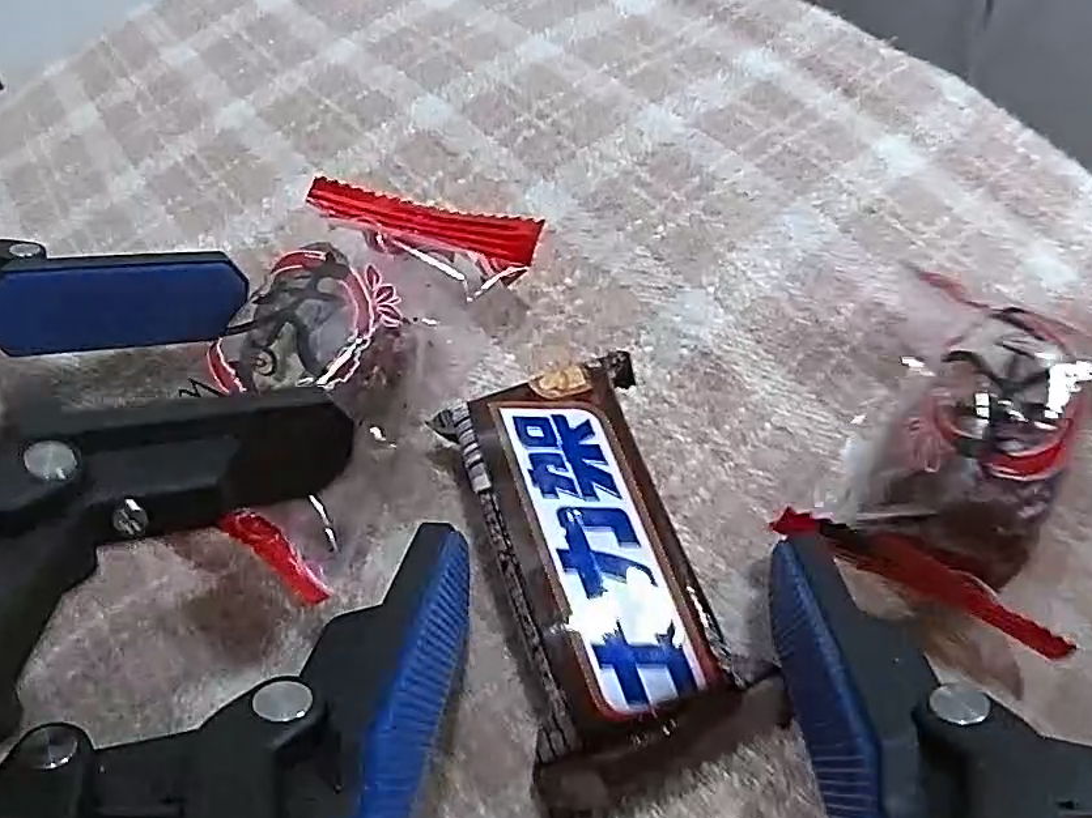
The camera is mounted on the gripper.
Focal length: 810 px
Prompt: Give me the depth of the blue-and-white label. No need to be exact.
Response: I'd estimate 11 centimetres.

